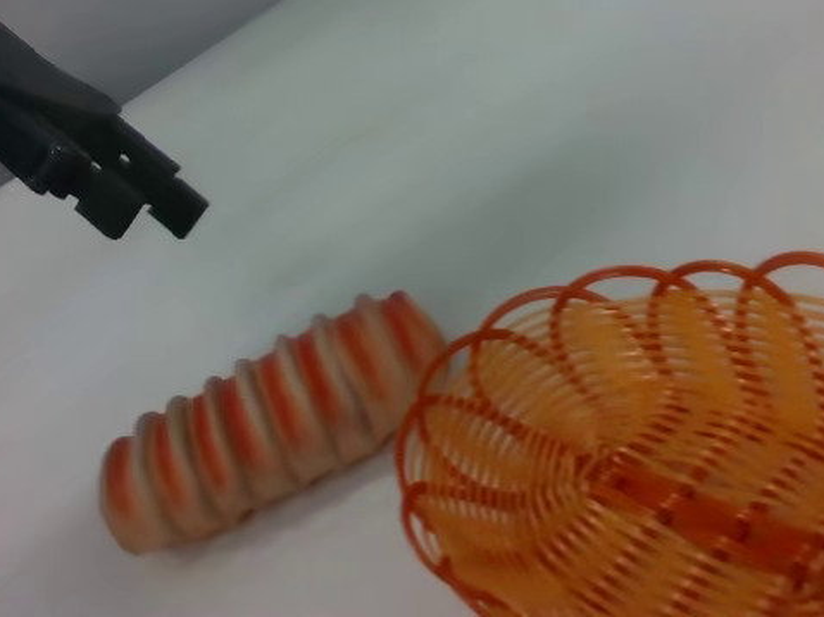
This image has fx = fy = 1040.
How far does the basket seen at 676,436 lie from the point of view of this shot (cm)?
32.9cm.
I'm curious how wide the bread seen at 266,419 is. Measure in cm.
5.6cm.
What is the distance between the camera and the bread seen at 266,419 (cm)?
38.3cm.
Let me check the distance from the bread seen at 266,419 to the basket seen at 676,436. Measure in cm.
14.5cm.
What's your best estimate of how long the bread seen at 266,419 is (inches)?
5.6in.
